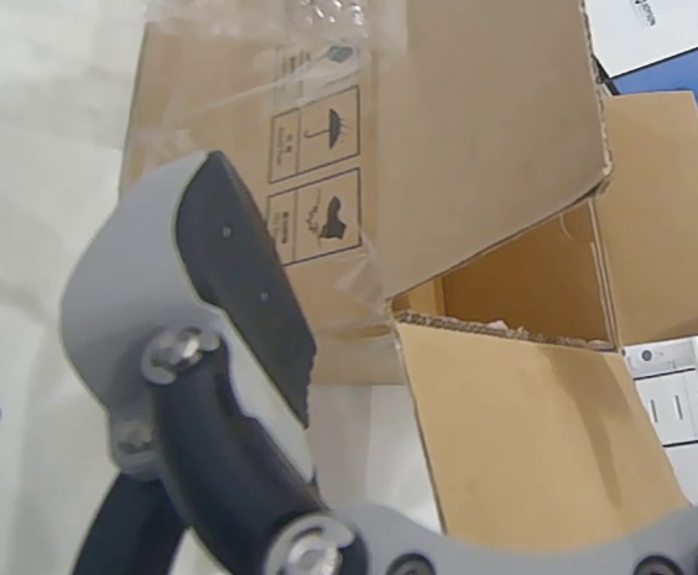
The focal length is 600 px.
Query: Which would the camera see as farther away: point 381,228 or point 484,109? Return JSON.
Result: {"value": "point 381,228"}
Query: Which would the camera see as farther away: point 58,286 or point 635,27? Return JSON.
Result: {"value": "point 635,27"}
Query: How much is the distance from point 58,286 to point 484,109 in mm? Return JSON.
Result: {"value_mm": 221}
Query: Depth to point 232,88, please. In mm, please. Return JSON.
Result: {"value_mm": 309}
Query: Distance from point 113,191 to point 56,366 in mm? Return JSON.
Result: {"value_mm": 88}
Query: Between point 381,228 and point 232,88, how far is it in mm? Return JSON.
Result: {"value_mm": 131}
